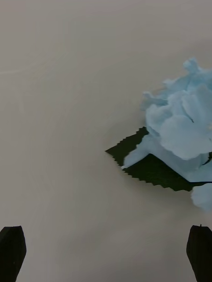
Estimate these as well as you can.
Say whether the point at (56, 275) is located less than 400 mm from the camera that shot this. Write 1 for yes and 0 for no.
Answer:
1
Find the depth of the point at (79, 205). Answer in mm. Leave out the unit.
Answer:
180
Tell me if the point at (28, 32) is nearer to the camera than 100 mm. Write 1 for yes and 0 for no.
Answer:
0
camera to the point at (120, 250) distance pls
Answer in mm. Leave out the unit.
Answer:
180
Looking at this photo, what's the depth of the point at (28, 97)? Answer in mm. Leave out the unit.
Answer:
187
What is the distance between the point at (28, 97) and the point at (13, 115), measured point to point? Answer in mm. Leave out the unit.
Answer:
24
Depth of the point at (13, 115) from the viewer? Answer in mm. Leave out the unit.
Answer:
183
